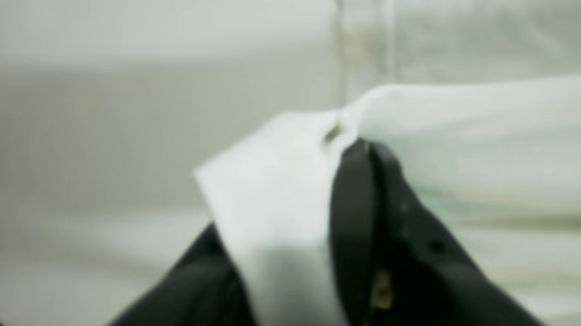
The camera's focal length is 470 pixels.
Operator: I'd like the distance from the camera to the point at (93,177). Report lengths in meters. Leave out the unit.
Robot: 0.260
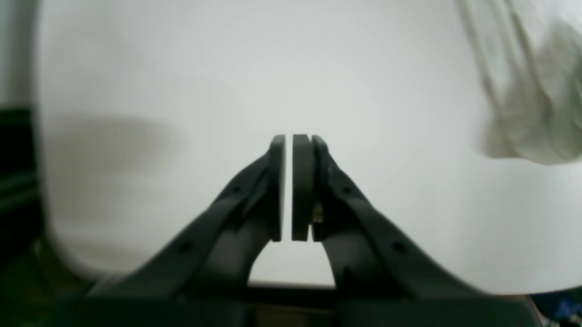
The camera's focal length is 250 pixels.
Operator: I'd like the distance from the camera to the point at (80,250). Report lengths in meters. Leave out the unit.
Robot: 0.224
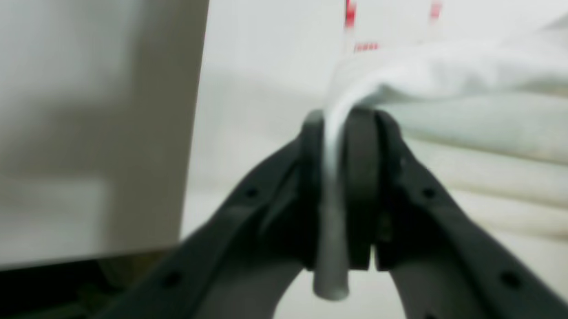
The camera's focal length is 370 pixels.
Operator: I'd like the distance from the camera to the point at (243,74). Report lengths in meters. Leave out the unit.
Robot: 0.374
